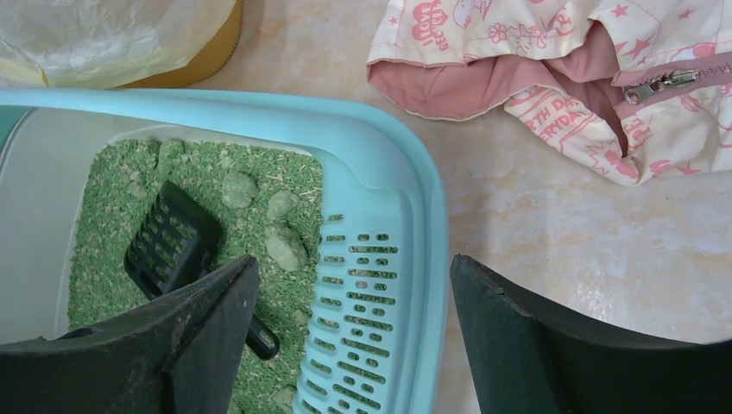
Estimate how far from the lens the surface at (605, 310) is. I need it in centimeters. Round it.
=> 26 centimeters
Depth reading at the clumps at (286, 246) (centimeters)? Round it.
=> 33 centimeters
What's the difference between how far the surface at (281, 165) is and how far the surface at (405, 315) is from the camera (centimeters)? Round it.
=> 15 centimeters
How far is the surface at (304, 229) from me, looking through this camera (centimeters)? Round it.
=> 34 centimeters
